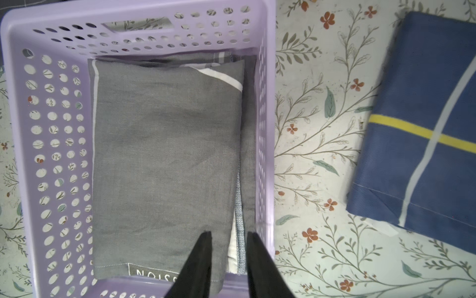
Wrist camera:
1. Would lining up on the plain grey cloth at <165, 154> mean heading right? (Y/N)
N
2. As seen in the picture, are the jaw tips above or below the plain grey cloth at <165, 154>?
below
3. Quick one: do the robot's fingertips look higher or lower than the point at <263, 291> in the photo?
higher
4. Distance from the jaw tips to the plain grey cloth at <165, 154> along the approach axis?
10.3 cm
